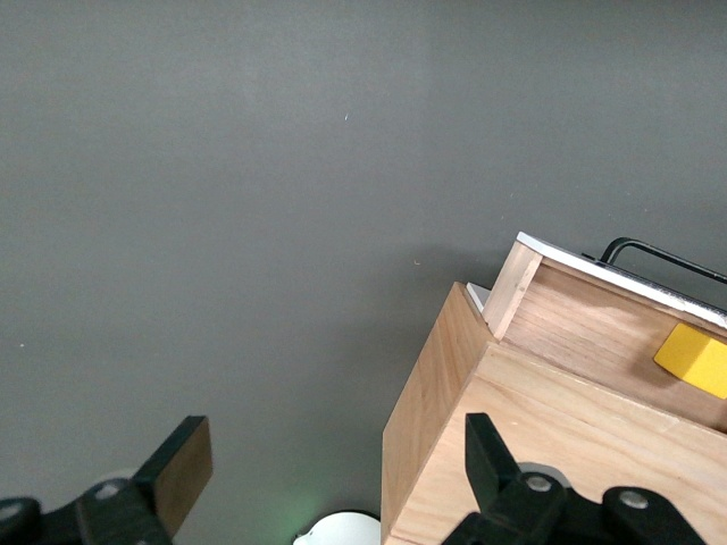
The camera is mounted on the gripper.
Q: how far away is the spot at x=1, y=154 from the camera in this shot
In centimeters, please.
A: 57.8 cm
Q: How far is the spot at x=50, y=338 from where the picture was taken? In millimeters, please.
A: 648 mm
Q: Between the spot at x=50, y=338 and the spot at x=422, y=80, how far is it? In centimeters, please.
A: 64.1 cm
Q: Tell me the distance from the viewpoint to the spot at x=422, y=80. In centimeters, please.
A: 52.8 cm
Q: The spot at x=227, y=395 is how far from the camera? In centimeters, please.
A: 65.8 cm
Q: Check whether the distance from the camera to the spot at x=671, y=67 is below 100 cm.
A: Yes
